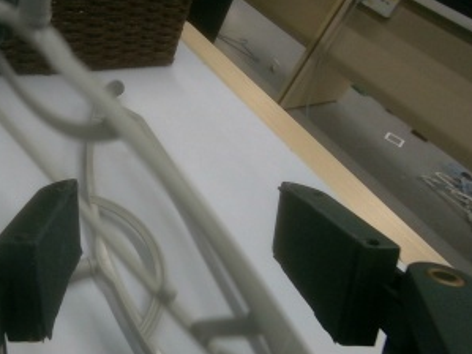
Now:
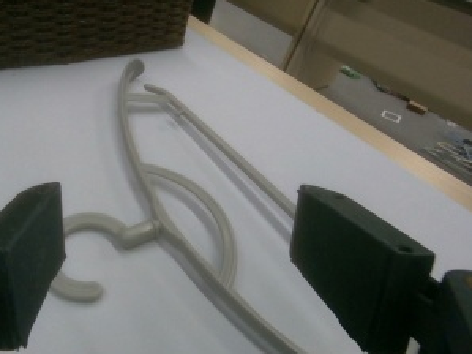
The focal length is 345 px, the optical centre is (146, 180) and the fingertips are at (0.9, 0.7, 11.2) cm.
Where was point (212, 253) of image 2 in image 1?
[141, 296]
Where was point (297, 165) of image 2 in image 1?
[253, 208]
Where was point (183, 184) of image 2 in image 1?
[129, 220]
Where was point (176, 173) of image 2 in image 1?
[124, 208]
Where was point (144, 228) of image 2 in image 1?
[84, 264]
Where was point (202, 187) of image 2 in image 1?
[147, 226]
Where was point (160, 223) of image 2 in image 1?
[96, 262]
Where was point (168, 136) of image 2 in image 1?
[129, 168]
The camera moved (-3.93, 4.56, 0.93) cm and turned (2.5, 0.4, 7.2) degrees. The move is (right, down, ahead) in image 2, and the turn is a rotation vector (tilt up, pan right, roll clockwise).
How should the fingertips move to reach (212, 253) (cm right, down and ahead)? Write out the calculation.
Same point in image 1: (141, 296)
Lens distortion: small
Without the rotation = (141, 296) rotated by (-2.5, -0.4, -7.2) degrees = (154, 313)
Shift in y = 313 − 253 = 60 px
Pixels from centre = 313 − 180 = 133 px
Depth = (focal length × move down − pixels from centre × move ahead) / shift = (345 × 4.56 − 133 × 0.93) / 60 = (1573.2 − 123.69) / 60 = 1449.51 / 60 = 24.2 cm
Right of the camera = (x − centre x) × depth / focal length = (212 − 146) × 24.2 / 345 = 4.6 cm
Down from the camera = (y − centre y) × depth / focal length = (253 − 180) × 24.2 / 345 = 5.1 cm
From the fingertips = (right, down, depth) − fingertips = (4.6, 5.1, 24.2) − (0.9, 0.7, 11.2) = (3.7, 4.4, 13.0) cm
Between the fingers? no
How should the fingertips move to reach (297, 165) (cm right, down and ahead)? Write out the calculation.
Same point in image 1: (253, 208)
Lens distortion: small
Without the rotation = (253, 208) rotated by (-2.5, -0.4, -7.2) degrees = (254, 210)
Shift in y = 210 − 165 = 45 px
Pixels from centre = 210 − 180 = 30 px
Depth = (focal length × move down − pixels from centre × move ahead) / shift = (345 × 4.56 − 30 × 0.93) / 45 = (1573.2 − 27.9) / 45 = 1545.3 / 45 = 34.3 cm
Right of the camera = (x − centre x) × depth / focal length = (297 − 146) × 34.3 / 345 = 15.0 cm
Down from the camera = (y − centre y) × depth / focal length = (165 − 180) × 34.3 / 345 = -1.5 cm
From the fingertips = (right, down, depth) − fingertips = (15.0, -1.5, 34.3) − (0.9, 0.7, 11.2) = (14.1, -2.2, 23.1) cm
Between the fingers? no
